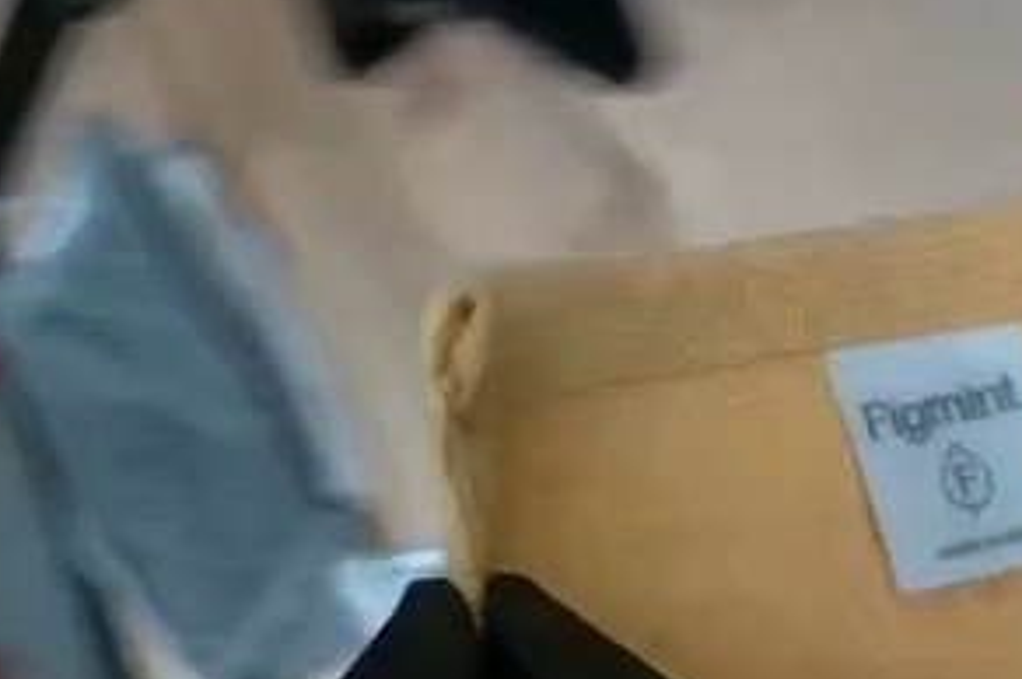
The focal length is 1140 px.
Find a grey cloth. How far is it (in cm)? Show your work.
Location: (162, 376)
Opposite edges: (67, 165), (304, 675)
Size in pixels = sqrt((304 - 67)**2 + (675 - 165)**2) = 562 px
Real size ~ 28.3 cm
Depth = focal length * real size / size in pixels = 1140 * 28.3 / 562 = 57.4 cm
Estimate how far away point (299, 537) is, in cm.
51.9
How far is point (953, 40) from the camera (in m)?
0.317
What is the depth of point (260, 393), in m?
0.523
